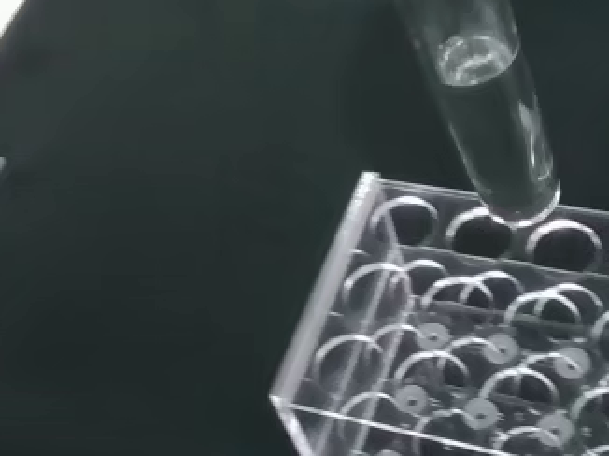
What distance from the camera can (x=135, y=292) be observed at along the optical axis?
435 millimetres

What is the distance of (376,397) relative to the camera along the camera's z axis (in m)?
0.379

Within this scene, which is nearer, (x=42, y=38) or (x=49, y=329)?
(x=49, y=329)

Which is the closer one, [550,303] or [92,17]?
[550,303]

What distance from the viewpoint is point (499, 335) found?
15.17 inches

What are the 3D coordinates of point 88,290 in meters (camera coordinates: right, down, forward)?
(-0.083, 0.024, 0.440)

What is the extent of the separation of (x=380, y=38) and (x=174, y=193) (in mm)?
111

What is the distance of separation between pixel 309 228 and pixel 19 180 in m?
0.133

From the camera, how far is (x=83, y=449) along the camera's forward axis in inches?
15.69

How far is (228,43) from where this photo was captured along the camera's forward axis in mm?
507

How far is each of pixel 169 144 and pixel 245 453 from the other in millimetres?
150

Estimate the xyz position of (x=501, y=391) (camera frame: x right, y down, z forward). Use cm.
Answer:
(6.5, 5.4, 37.3)

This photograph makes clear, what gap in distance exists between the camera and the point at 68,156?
1.598 feet

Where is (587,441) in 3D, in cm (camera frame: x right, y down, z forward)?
(8.9, 6.7, 35.7)

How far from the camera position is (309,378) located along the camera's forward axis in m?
0.330

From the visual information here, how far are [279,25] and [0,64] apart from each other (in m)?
0.132

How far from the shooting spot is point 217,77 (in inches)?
19.51

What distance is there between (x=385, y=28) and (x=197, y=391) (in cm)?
18.4

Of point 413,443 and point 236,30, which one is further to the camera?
point 236,30

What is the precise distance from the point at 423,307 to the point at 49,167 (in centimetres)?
18.1

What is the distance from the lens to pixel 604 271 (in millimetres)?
392
